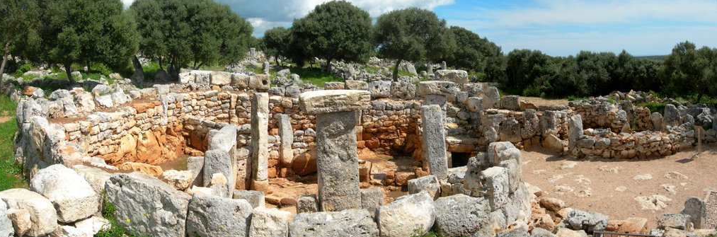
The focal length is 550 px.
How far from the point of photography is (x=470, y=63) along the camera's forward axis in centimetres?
4907

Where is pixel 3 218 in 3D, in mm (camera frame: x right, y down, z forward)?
(-3354, 949, 5146)

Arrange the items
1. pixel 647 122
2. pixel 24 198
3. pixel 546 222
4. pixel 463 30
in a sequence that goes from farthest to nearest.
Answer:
1. pixel 463 30
2. pixel 647 122
3. pixel 546 222
4. pixel 24 198

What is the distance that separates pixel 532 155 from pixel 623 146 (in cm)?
247

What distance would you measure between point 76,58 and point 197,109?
7.74 meters

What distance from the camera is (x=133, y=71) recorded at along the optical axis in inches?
1121

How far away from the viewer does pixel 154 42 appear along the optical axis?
85.7 feet

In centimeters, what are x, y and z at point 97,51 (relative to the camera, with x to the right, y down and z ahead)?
(-994, -253, 2076)

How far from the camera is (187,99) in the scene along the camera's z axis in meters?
14.8

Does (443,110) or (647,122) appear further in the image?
(647,122)

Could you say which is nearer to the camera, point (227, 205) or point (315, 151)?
point (227, 205)

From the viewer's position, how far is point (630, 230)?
8432 mm

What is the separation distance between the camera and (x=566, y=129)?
17.2 meters

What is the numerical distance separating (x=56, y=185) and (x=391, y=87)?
11.9 m

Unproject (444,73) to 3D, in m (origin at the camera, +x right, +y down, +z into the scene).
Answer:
(2.69, -1.39, 16.99)

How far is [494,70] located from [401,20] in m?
7.99

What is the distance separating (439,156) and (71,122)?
7.66m

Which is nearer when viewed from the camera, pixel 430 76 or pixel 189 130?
pixel 189 130

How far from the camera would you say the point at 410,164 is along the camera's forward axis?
50.3 feet

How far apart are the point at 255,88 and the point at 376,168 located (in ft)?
14.6

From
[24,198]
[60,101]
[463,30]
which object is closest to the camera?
[24,198]

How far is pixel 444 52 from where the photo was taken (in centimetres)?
3628

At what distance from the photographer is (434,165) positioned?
492 inches
